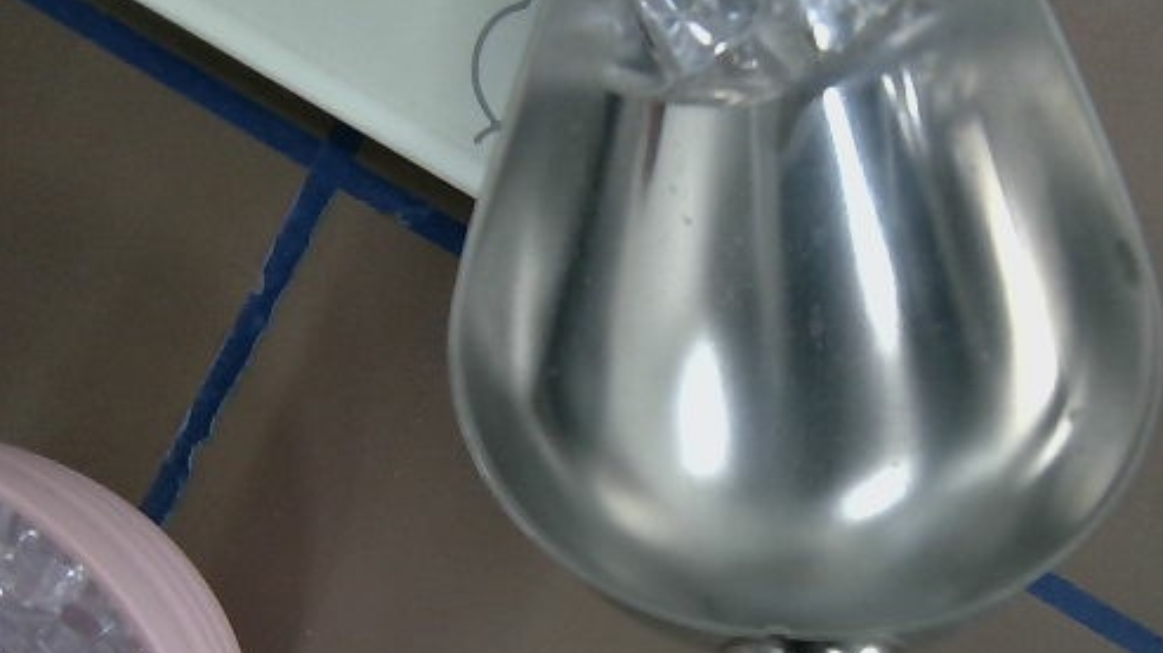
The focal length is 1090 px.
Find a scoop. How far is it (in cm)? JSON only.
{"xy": [805, 350], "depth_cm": 12.3}
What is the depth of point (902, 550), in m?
0.123
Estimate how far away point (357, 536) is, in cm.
36.2
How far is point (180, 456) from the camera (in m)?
0.357
